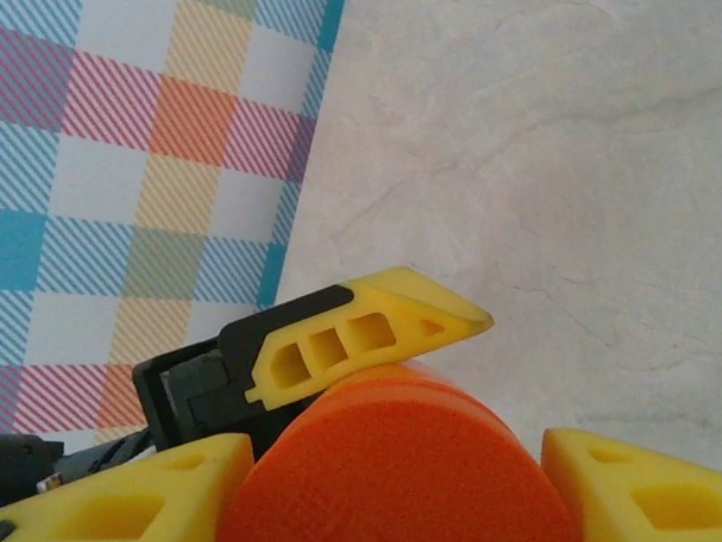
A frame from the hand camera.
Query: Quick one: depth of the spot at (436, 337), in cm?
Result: That's 14.2cm.
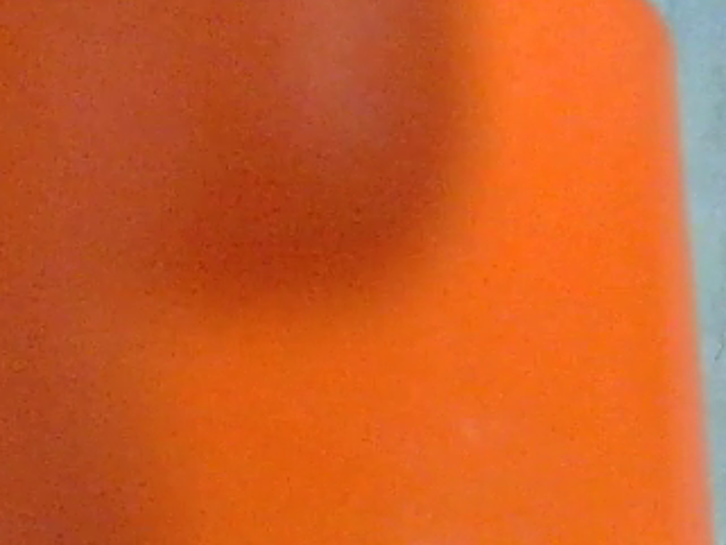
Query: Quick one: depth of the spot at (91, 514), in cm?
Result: That's 4.6cm.
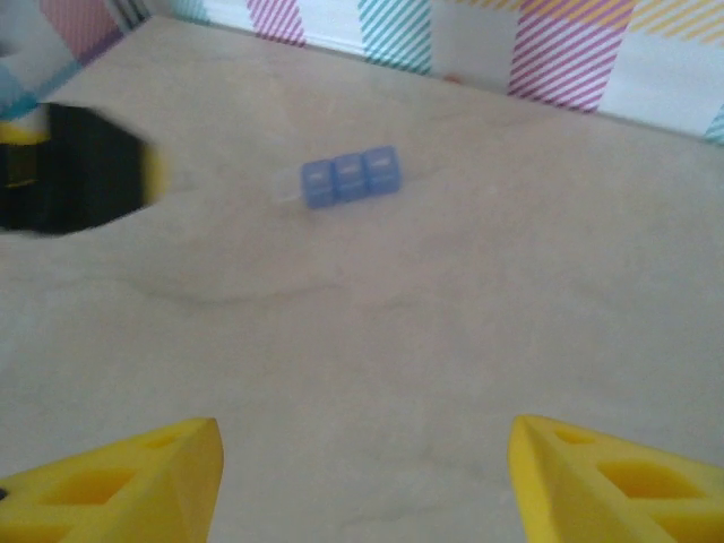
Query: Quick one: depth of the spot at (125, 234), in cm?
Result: That's 43.2cm.
